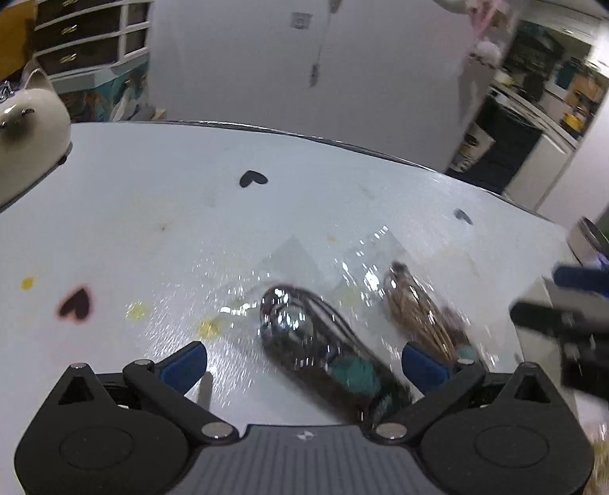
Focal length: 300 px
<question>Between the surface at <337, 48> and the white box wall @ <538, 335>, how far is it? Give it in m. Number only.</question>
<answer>0.904</answer>
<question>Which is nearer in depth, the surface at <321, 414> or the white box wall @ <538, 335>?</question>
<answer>surface at <321, 414></answer>
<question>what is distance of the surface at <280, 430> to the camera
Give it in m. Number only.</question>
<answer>0.057</answer>
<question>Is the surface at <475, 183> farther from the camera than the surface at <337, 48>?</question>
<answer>Yes</answer>
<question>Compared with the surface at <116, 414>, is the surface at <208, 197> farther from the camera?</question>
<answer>Yes</answer>
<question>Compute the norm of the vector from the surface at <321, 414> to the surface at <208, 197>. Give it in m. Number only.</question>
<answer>0.205</answer>
